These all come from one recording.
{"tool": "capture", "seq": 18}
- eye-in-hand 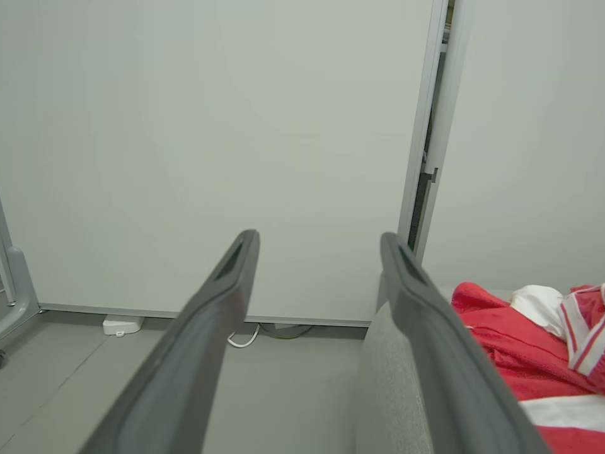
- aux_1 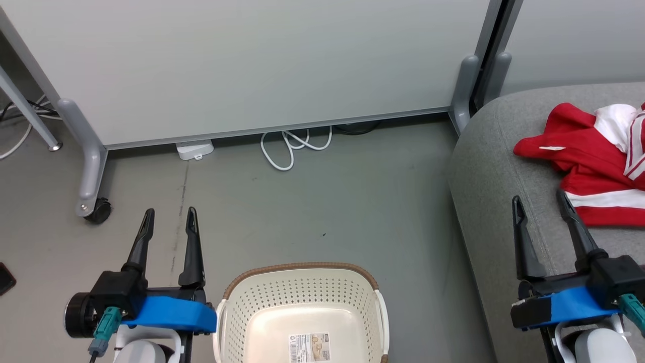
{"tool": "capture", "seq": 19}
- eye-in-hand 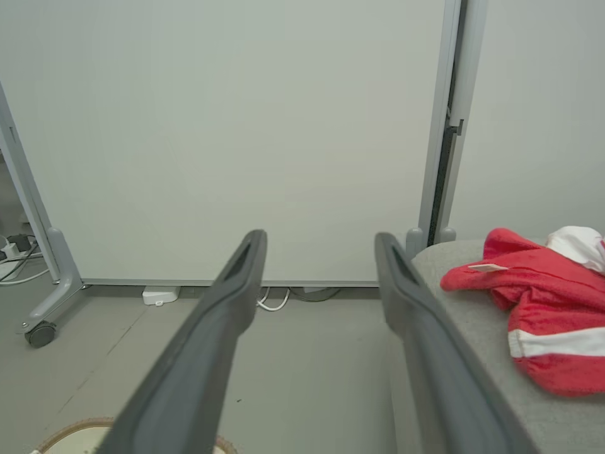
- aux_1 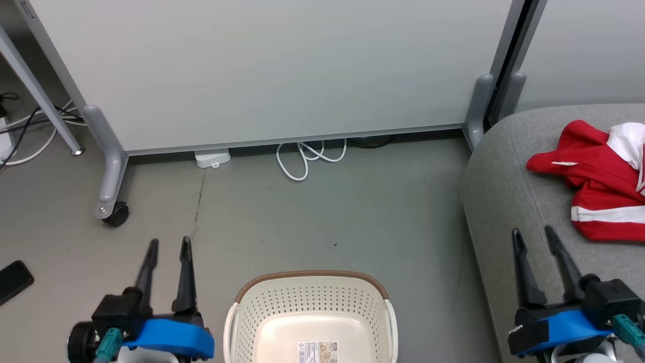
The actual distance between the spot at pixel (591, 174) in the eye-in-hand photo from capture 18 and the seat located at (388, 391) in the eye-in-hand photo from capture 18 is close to 70 centimetres.
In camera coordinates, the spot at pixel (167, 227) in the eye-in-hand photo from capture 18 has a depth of 76 centimetres.
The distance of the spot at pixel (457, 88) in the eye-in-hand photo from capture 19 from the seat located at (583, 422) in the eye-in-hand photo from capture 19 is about 61 centimetres.
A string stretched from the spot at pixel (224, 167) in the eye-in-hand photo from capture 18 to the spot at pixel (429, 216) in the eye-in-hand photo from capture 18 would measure 49 centimetres.
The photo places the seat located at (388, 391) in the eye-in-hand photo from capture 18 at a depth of 36 centimetres.
